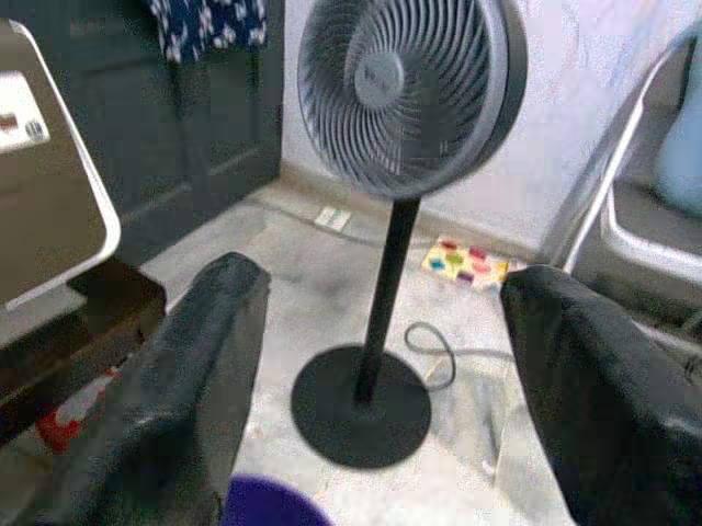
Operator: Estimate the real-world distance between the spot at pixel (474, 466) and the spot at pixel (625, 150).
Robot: roughly 77.2 cm
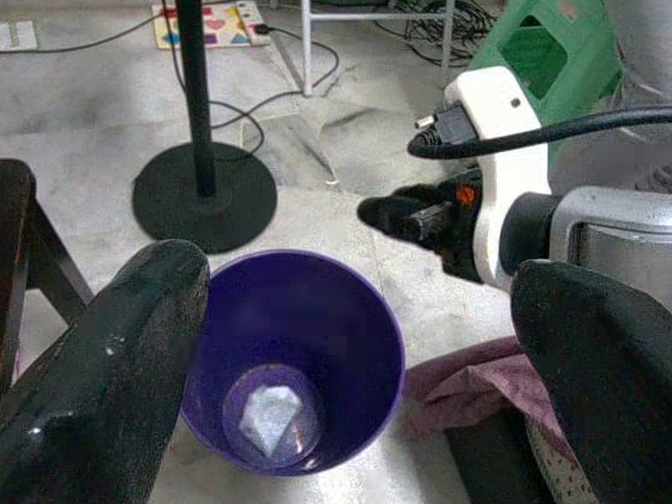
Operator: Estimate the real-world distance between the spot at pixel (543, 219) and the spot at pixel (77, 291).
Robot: roughly 59.5 cm
